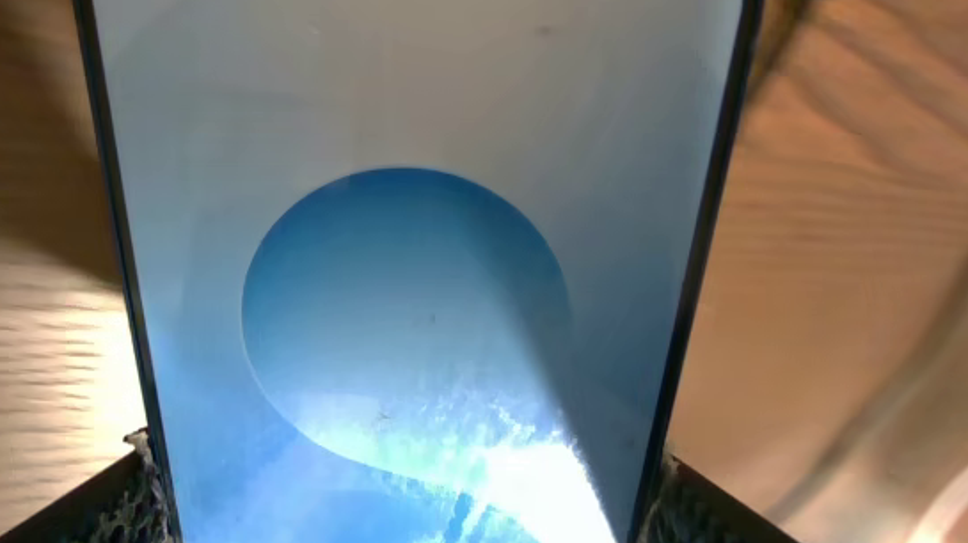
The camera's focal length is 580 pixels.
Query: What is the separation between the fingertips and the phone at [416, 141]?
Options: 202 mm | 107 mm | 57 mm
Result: 57 mm
